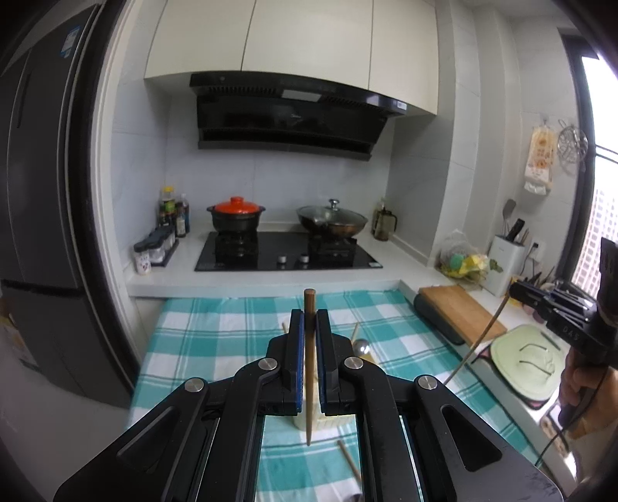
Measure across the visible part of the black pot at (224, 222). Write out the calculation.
Actual size ≈ 19.2 cm
Opposite edges: (212, 219), (259, 219)
Size in the image = 259 − 212 = 47 px
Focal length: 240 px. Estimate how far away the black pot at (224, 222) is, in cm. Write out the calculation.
Distance = focal length × actual size ÷ size in the image = 240 × 19.2 ÷ 47 = 98.0 cm
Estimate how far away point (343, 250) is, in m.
1.050
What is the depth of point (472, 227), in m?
0.934
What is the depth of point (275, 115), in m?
0.902
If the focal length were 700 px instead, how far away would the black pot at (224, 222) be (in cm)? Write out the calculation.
Distance = focal length × actual size ÷ size in the image = 700 × 19.2 ÷ 47 = 286.0 cm
